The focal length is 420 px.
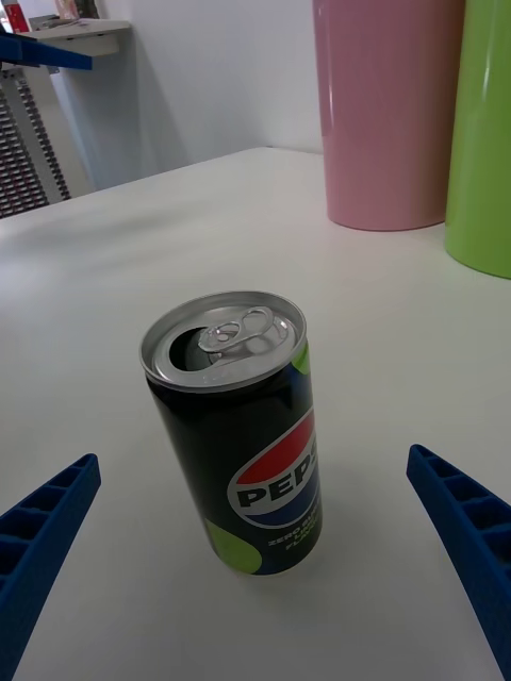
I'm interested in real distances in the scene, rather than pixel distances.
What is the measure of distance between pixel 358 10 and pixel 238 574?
0.42 metres

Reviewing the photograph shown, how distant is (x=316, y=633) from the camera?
0.484 ft

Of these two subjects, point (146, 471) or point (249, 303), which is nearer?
point (249, 303)

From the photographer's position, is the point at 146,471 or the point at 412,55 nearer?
the point at 146,471

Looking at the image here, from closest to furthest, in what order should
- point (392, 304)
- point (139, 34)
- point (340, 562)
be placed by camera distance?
point (340, 562), point (392, 304), point (139, 34)

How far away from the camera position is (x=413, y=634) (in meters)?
0.14

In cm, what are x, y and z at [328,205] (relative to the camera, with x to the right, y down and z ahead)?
(9.0, -16.0, 48.5)

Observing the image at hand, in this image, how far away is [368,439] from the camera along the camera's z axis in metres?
0.22

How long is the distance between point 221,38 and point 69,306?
806 mm

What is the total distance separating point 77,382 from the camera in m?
0.30

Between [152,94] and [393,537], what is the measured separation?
1.46 m

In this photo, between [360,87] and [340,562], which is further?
[360,87]

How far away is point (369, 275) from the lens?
14.39 inches

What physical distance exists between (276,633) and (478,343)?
0.688ft

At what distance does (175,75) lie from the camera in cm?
113.0

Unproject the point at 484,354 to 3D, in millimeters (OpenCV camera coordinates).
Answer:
(145, 7, 257)

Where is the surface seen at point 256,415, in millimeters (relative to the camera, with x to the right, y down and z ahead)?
(1, 20, 118)

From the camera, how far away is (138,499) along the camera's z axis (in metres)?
0.21

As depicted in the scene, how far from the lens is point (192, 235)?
1.681 feet

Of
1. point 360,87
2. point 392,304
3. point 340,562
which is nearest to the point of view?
point 340,562

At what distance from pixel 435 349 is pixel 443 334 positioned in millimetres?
18

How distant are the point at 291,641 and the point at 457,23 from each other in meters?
0.43

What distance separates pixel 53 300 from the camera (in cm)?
41.6
